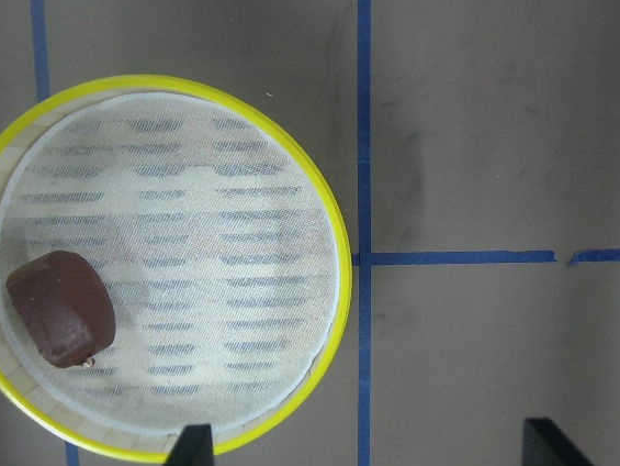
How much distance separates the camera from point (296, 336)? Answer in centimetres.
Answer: The depth is 31.9 cm.
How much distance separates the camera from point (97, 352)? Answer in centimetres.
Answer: The depth is 29.3 cm.
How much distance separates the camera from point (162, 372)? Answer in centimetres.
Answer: The depth is 32.5 cm.
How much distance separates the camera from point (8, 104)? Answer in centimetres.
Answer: The depth is 39.1 cm.
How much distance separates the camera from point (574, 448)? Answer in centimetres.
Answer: The depth is 12.2 cm.
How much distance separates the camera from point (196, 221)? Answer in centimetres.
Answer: The depth is 31.4 cm.
